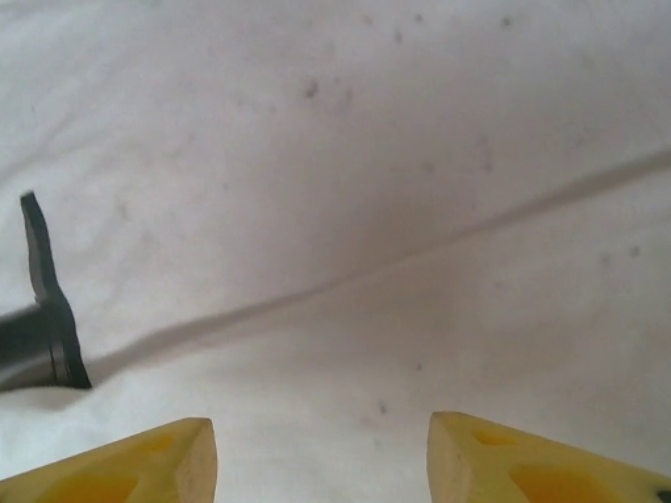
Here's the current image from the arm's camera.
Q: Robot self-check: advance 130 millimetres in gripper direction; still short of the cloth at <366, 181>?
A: No.
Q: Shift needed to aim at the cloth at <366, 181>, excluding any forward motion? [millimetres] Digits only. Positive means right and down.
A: 15, -23
